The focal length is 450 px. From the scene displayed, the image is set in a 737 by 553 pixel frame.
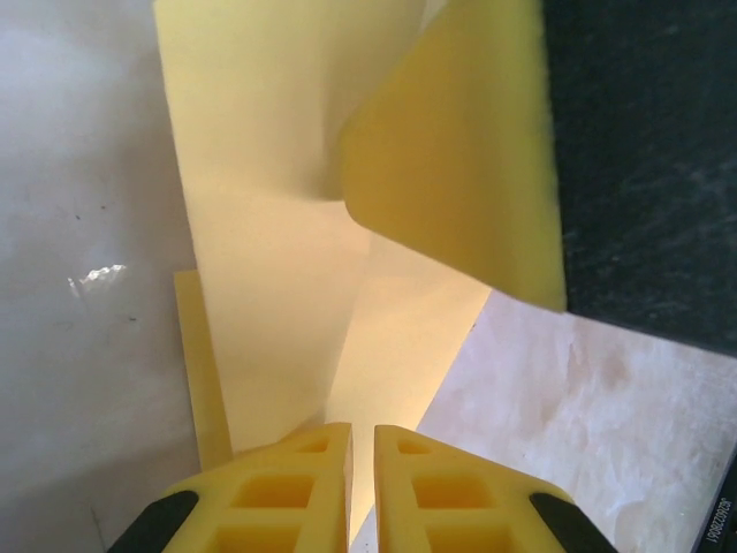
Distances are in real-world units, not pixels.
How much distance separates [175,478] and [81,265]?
0.042m

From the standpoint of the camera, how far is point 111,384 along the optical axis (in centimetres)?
7.6

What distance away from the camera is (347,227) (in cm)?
10.6

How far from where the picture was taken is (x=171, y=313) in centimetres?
8.3

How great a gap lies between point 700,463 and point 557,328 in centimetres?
21.4

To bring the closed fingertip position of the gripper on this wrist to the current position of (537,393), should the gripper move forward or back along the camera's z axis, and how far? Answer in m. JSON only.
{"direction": "forward", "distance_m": 0.070}

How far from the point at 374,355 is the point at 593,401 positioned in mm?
129

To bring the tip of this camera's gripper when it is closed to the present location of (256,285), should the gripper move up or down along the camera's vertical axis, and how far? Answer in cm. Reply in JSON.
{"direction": "up", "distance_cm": 3.3}

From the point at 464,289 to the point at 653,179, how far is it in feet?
0.331

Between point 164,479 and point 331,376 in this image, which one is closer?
point 164,479

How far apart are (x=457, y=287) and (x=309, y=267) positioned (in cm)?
5.2

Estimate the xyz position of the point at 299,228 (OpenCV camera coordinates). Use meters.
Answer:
(-0.013, -0.011, 0.098)

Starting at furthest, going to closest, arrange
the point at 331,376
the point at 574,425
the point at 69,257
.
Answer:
the point at 574,425 > the point at 331,376 > the point at 69,257

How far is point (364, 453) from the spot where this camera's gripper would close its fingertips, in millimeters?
19

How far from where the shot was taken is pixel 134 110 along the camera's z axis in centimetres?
7.9

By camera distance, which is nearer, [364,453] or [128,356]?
[128,356]

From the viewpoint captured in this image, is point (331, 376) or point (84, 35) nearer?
point (84, 35)

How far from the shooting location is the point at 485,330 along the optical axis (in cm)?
14.4

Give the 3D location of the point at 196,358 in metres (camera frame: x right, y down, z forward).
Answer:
(-0.031, 0.015, 0.085)

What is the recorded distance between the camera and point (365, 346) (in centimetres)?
11.2

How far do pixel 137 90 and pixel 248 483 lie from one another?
2.73 inches

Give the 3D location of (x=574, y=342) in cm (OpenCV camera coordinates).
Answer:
(8.6, 2.5, 18.2)

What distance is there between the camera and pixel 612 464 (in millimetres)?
204

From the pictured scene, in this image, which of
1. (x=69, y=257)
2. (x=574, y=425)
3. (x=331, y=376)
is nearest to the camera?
(x=69, y=257)

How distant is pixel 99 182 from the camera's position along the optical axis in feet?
0.248

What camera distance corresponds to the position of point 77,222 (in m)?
0.074

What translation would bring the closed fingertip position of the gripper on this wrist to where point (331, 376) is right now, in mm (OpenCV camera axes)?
(-8, -12, 11)
